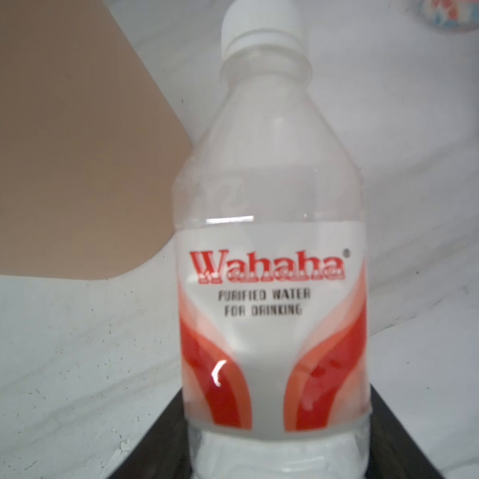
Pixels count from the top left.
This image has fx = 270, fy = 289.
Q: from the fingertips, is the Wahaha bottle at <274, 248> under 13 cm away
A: yes
